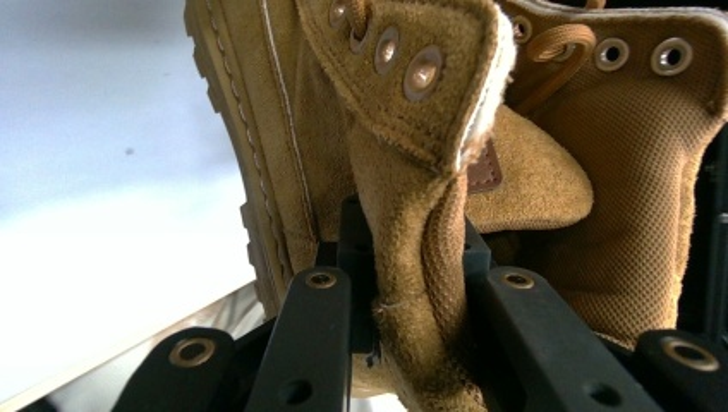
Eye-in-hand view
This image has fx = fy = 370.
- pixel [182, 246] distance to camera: 297 mm.
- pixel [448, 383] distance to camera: 75 mm.
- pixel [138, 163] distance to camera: 268 mm.
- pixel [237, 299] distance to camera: 339 mm.
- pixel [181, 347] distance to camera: 61 mm.
